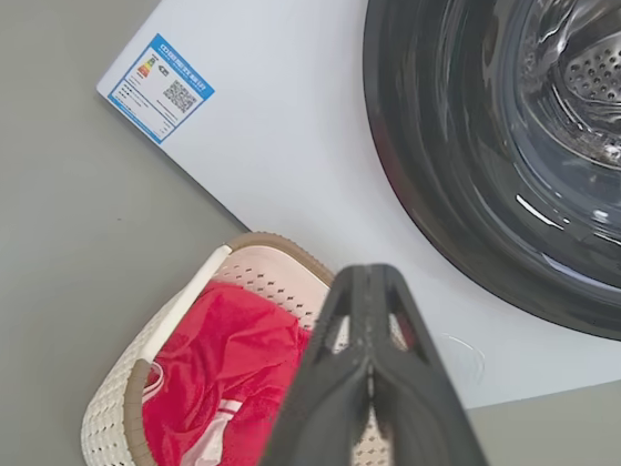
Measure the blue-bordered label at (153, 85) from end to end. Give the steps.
Physical size ≈ 7.4 cm
Edges: (132, 64), (186, 118)
Size in pixels = √((186 - 132)² + (118 - 64)²) = 76 px
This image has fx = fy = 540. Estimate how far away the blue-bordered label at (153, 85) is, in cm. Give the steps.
Distance = focal length × physical size / size in pixels = 540 × 7.4 / 76 = 52.6 cm
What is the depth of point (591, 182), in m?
0.511
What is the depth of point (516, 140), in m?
0.480
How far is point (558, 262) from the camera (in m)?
0.518
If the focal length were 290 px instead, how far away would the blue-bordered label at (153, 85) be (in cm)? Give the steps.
Distance = focal length × physical size / size in pixels = 290 × 7.4 / 76 = 28.2 cm
